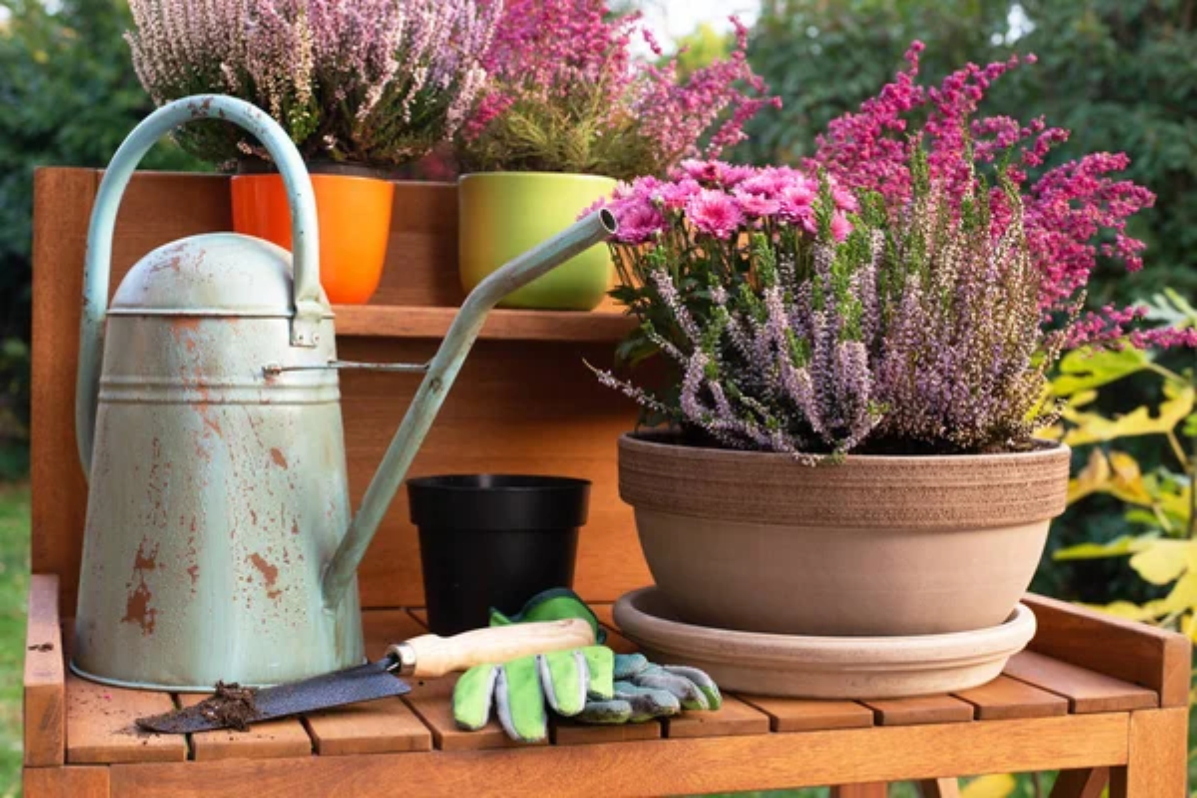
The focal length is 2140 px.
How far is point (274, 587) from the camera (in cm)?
141.8
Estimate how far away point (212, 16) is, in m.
1.563
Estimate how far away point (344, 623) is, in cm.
146.8
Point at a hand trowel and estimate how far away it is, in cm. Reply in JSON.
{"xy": [374, 675], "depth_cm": 138.6}
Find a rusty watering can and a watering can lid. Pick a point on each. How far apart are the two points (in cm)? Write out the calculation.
Rusty watering can: pixel (232, 439), depth ≈ 141.1 cm
Watering can lid: pixel (212, 280), depth ≈ 142.2 cm
Difference in the image plane ≈ 10.7 cm
Depth difference = 142.2 - 141.1 = 1.1 cm
Straight-line distance = √(difference in the image plane² + depth difference²) = √(10.7² + 1.1²) = 10.8 cm
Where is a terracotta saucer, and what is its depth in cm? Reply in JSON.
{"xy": [822, 655], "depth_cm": 137.5}
